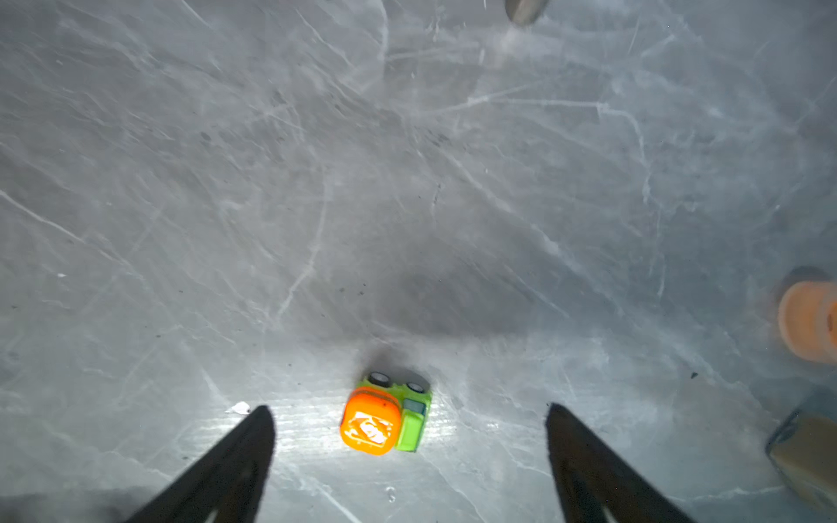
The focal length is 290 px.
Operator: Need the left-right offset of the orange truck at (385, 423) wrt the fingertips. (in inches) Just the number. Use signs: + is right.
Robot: -0.5
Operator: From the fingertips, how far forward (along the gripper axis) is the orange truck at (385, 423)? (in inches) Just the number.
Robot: 1.4
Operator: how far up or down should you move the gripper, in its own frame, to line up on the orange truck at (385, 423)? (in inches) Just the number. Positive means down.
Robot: 1.9
